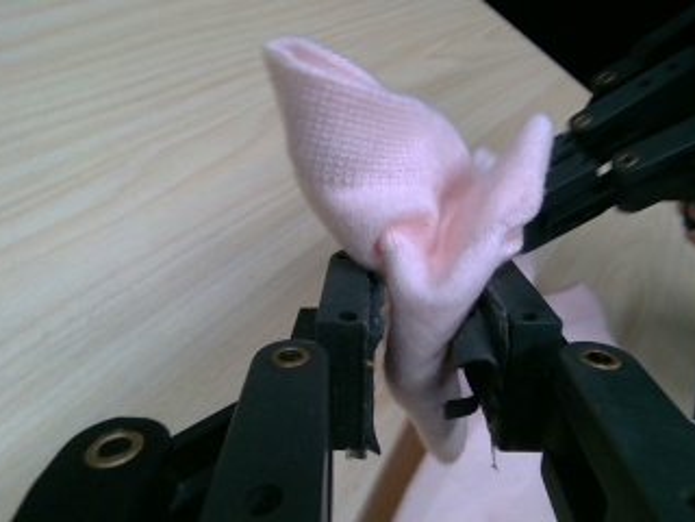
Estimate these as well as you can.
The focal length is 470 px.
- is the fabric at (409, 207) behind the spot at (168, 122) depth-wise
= No
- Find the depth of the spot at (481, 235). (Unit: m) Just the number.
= 0.088
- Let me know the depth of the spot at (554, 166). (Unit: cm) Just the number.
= 15.2
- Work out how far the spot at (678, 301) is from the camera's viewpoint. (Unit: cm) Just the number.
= 29.1
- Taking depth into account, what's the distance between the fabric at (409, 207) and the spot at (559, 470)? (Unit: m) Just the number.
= 0.052
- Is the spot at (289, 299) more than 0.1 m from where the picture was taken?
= Yes
